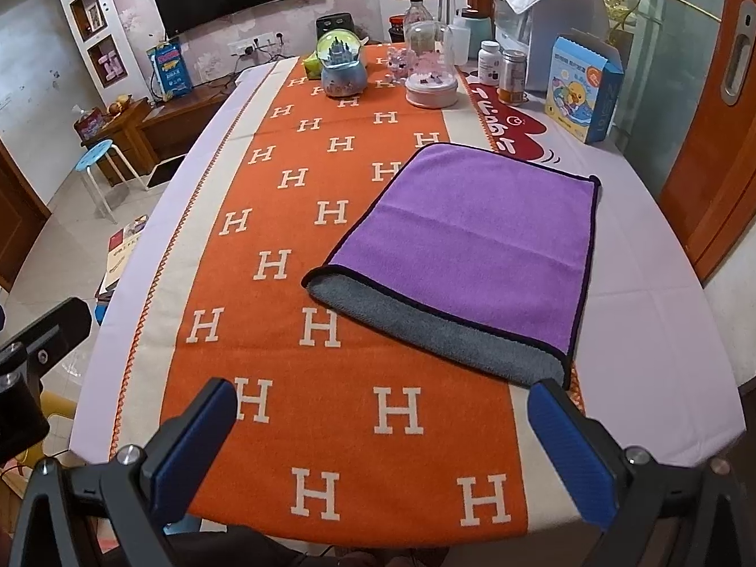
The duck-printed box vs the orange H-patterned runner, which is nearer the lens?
the orange H-patterned runner
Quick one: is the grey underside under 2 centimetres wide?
no
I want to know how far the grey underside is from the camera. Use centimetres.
30.5 centimetres
